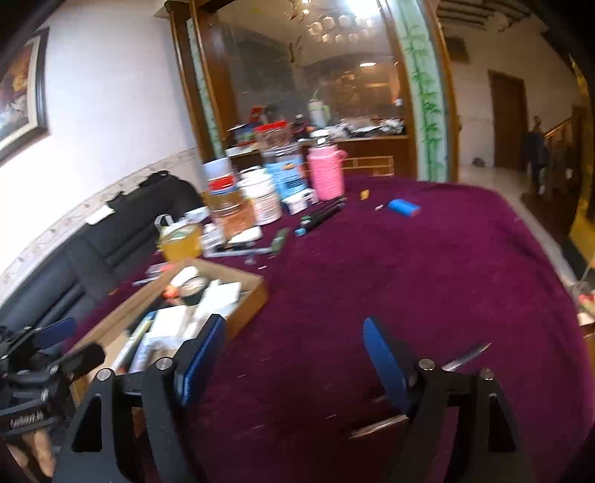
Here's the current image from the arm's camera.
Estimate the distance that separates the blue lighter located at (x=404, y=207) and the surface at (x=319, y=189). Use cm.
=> 22.3
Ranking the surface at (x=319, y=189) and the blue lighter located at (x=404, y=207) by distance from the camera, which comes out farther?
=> surface at (x=319, y=189)
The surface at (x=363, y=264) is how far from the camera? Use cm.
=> 34.0
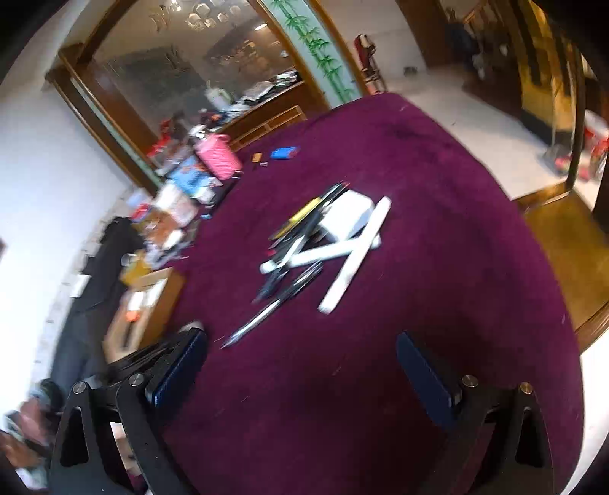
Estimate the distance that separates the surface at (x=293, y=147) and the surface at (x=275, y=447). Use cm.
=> 54.7
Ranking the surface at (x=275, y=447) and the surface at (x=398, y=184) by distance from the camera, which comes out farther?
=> surface at (x=398, y=184)
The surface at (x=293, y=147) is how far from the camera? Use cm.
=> 49.8
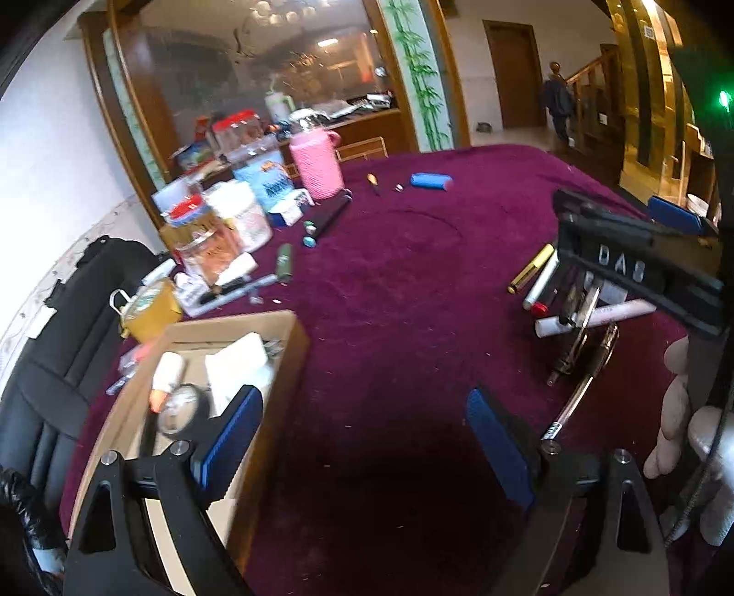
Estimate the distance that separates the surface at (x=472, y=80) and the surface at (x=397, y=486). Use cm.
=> 489.7
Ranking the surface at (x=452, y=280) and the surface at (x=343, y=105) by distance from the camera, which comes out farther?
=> surface at (x=343, y=105)
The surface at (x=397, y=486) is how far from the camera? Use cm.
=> 14.7
